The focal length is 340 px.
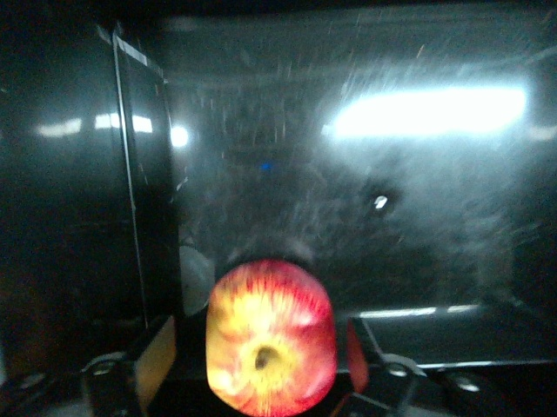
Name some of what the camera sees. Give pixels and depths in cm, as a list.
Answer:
- apple (270,344): 14.8 cm

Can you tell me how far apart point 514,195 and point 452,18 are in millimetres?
110

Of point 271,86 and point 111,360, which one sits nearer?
point 111,360

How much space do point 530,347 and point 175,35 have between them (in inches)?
11.48

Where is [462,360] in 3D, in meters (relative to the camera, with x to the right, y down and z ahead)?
(0.119, 0.097, 0.219)

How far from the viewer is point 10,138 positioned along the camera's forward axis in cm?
12.7

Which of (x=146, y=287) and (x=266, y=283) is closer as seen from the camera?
(x=266, y=283)

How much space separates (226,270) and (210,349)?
0.056 m

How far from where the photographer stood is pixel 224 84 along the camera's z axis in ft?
0.628

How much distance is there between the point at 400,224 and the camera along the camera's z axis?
8.08 inches

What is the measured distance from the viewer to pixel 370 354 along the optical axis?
120 millimetres

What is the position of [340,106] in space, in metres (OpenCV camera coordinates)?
(0.034, -0.061, 0.194)

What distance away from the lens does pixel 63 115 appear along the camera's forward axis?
152mm

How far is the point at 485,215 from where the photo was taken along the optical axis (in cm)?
20.5

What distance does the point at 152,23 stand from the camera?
18.5cm

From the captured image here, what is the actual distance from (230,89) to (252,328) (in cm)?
13.0

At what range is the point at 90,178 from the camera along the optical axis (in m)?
0.170

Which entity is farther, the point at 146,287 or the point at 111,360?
the point at 146,287
